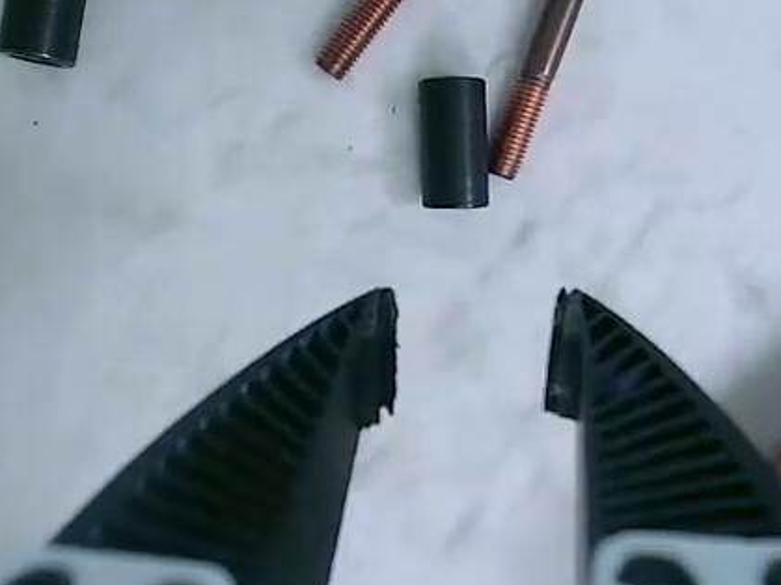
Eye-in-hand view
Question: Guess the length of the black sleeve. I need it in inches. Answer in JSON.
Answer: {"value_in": 1.3}

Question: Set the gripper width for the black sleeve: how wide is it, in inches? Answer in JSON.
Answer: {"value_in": 0.8}

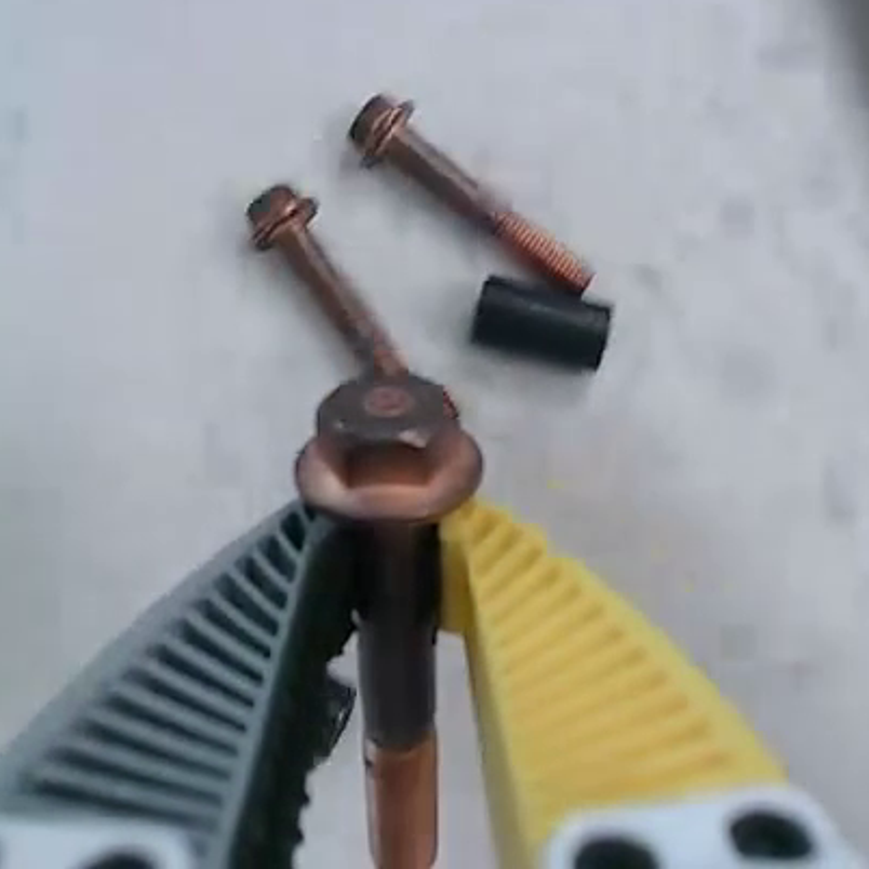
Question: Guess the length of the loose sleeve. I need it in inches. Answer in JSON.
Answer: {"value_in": 1.3}

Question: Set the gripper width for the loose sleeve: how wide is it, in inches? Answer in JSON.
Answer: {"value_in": 0.7}

